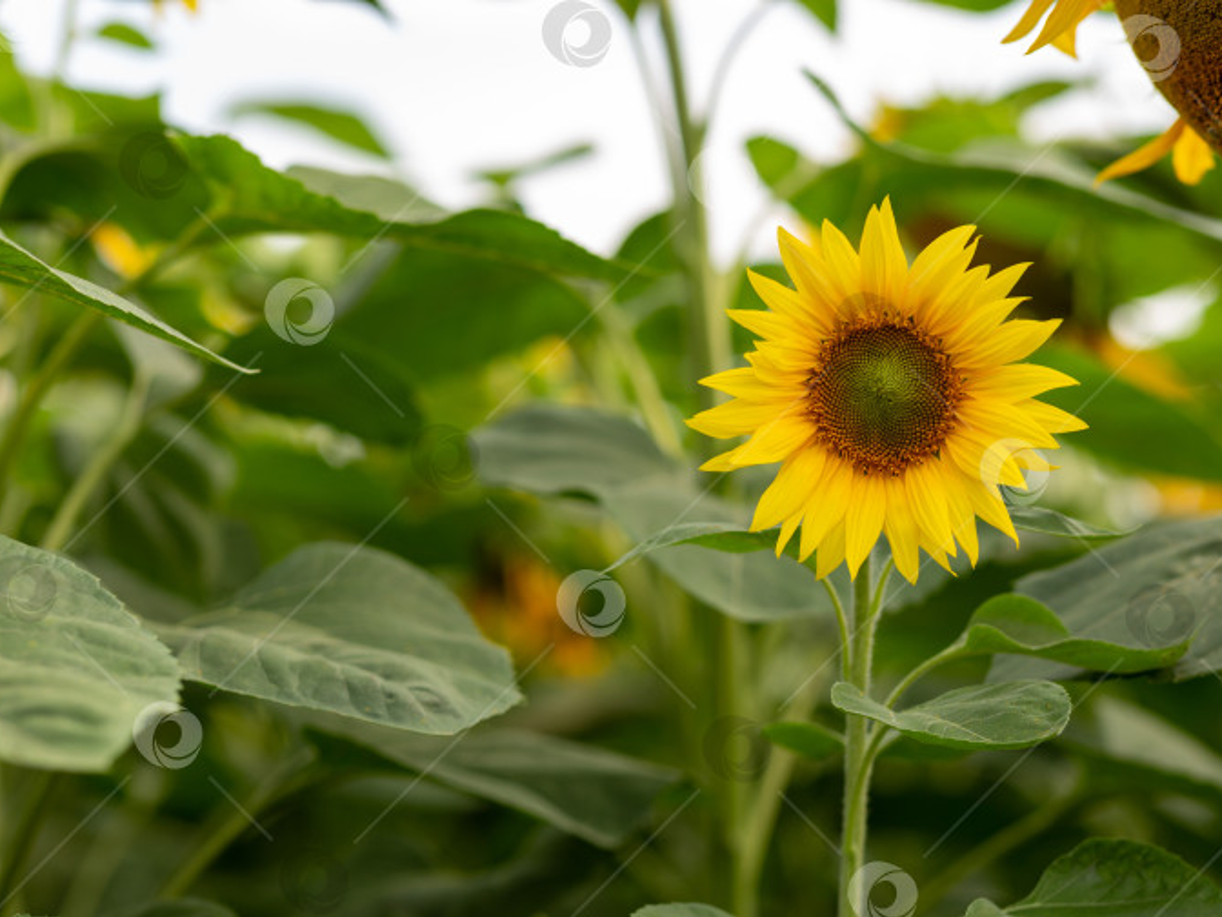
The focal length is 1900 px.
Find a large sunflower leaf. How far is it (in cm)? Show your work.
Position in the image: (373, 211)
Edge pixels: (188, 164), (631, 270)
Apparent size = √((631 − 188)² + (270 − 164)²) = 456 px
True size ≈ 18.1 cm
Depth = focal length × true size / apparent size = 1900 × 18.1 / 456 = 75.4 cm
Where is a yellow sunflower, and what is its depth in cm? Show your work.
Position in the image: (886, 395)
Edge pixels: (828, 574), (937, 239)
Apparent size = √((937 − 828)² + (574 − 239)²) = 352 px
True size ≈ 11.5 cm
Depth = focal length × true size / apparent size = 1900 × 11.5 / 352 = 62.1 cm
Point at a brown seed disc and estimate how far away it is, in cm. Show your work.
Position in the image: (882, 395)
Edge pixels: (879, 315), (886, 473)
Apparent size = √((886 − 879)² + (473 − 315)²) = 158 px
True size ≈ 5.2 cm
Depth = focal length × true size / apparent size = 1900 × 5.2 / 158 = 62.5 cm
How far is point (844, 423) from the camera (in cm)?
62.6
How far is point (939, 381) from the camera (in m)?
0.624
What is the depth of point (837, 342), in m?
0.627
